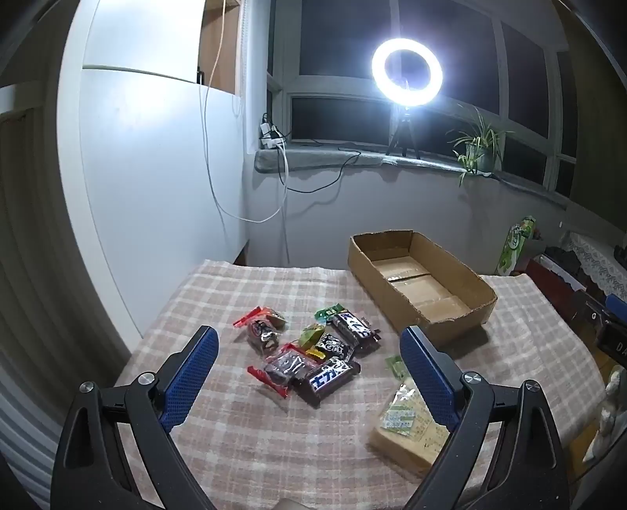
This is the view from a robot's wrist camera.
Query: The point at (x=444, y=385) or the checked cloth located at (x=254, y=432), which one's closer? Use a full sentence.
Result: Measured from the camera, the closer of the checked cloth located at (x=254, y=432) and the point at (x=444, y=385) is the point at (x=444, y=385).
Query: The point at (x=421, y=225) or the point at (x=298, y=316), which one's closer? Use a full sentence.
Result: Measured from the camera, the closer of the point at (x=298, y=316) and the point at (x=421, y=225) is the point at (x=298, y=316).
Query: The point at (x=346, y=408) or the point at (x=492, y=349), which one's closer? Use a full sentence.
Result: Measured from the camera, the closer of the point at (x=492, y=349) and the point at (x=346, y=408) is the point at (x=346, y=408).
